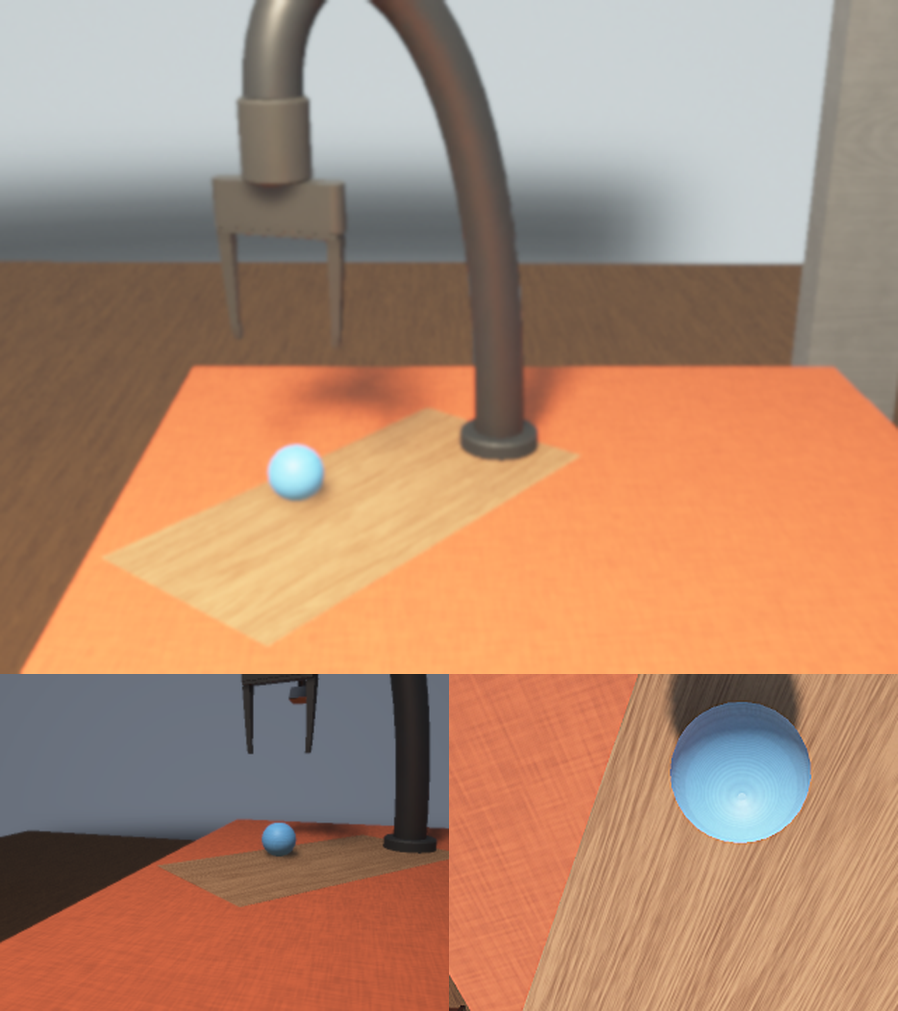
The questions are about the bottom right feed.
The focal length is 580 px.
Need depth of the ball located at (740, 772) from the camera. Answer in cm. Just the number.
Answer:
20.6
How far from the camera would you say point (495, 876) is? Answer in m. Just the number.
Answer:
0.297
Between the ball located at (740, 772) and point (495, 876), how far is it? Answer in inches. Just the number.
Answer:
5.9
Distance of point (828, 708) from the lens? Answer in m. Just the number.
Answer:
0.247
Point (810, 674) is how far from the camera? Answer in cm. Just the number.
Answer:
24.2
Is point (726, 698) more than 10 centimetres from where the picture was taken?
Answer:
Yes.
